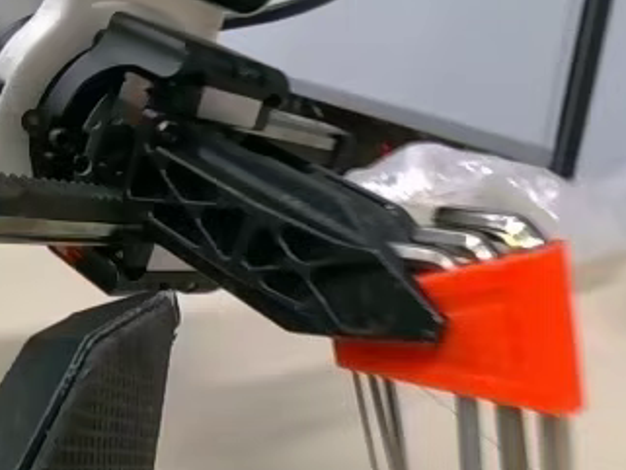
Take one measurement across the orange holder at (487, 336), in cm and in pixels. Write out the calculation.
True span: about 4.0 cm
Edge pixels: (336, 354), (573, 327)
Apparent span = sqrt((573 - 336)^2 + (354 - 327)^2) = 239 px
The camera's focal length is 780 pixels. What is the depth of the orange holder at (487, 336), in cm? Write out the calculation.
Depth = focal length * true span / apparent span = 780 * 4.0 / 239 = 13.1 cm
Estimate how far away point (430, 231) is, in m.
0.134
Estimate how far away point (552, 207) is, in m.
0.641
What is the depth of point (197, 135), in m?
0.155
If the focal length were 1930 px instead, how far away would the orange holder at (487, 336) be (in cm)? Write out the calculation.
Depth = focal length * true span / apparent span = 1930 * 4.0 / 239 = 32.3 cm
